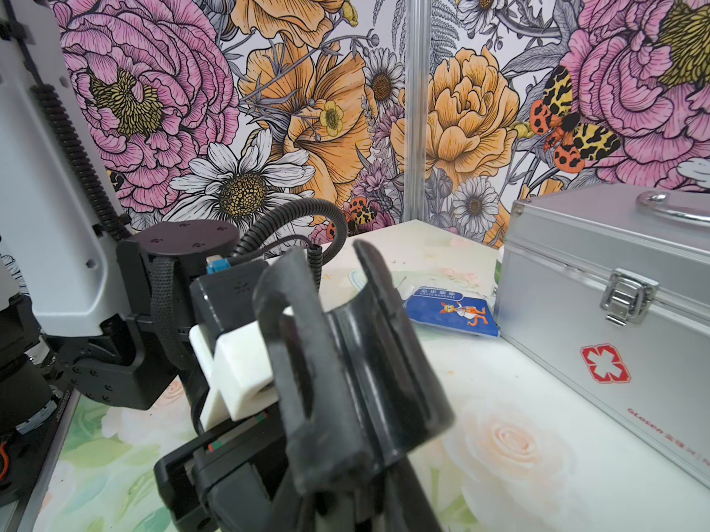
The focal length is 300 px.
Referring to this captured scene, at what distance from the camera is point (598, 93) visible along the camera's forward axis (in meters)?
0.446

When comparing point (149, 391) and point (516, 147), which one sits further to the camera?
point (516, 147)

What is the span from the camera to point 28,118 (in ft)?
0.537

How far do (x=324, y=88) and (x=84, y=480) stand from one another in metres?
0.674

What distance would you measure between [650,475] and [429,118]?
704mm

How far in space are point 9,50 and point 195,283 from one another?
0.566 ft

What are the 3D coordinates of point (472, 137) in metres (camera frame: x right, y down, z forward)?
(0.248, -0.254, 0.648)

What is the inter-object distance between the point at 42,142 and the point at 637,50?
2.042ft

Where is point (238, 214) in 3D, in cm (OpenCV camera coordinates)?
(-24.9, -10.2, 63.8)

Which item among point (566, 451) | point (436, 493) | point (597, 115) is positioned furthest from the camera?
point (597, 115)

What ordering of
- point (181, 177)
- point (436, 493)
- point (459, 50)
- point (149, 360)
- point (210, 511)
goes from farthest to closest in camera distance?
point (459, 50) > point (181, 177) > point (436, 493) > point (149, 360) > point (210, 511)

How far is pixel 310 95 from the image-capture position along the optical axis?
2.068 feet

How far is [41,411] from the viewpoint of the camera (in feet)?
0.993

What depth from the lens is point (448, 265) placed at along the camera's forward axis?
56.9 centimetres

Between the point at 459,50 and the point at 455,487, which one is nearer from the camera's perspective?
the point at 455,487

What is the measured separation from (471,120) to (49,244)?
687 millimetres

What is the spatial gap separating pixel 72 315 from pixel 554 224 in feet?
1.305

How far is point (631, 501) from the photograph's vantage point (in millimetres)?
221

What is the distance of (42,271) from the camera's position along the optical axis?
0.620 ft

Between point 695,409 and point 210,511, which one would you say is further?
point 695,409

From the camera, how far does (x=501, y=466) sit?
247 millimetres

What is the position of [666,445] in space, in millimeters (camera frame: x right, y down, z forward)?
(254, 136, 242)

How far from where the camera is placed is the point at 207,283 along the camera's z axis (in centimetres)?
10.6
